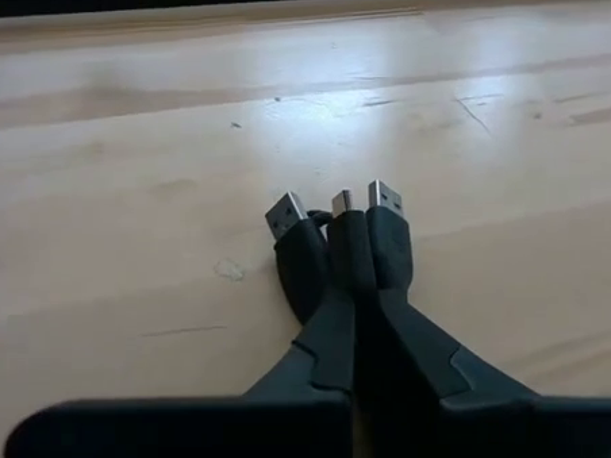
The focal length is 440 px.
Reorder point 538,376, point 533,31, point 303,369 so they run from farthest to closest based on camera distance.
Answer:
point 533,31
point 538,376
point 303,369

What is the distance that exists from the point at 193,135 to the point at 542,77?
169mm

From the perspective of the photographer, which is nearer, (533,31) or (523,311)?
(523,311)

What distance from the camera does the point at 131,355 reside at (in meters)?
0.118

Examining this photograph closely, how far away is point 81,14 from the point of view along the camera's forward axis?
23.0cm

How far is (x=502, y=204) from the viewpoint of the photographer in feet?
0.508

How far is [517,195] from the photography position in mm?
158

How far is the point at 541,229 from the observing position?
0.148m

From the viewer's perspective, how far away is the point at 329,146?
6.78 inches

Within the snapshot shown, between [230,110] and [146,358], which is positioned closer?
[146,358]

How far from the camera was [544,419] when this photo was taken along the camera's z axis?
3.4cm

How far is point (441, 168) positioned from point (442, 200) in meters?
0.017

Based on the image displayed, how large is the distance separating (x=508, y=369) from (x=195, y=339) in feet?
0.285

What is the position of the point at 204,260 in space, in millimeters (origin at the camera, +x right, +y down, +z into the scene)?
(-31, 10, 138)

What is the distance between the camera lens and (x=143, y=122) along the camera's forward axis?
0.585 feet

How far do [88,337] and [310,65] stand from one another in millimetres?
150

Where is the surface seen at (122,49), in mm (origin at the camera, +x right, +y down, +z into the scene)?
(-85, -84, 211)

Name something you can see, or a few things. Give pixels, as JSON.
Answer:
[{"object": "black USB-C cable", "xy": [338, 247]}]
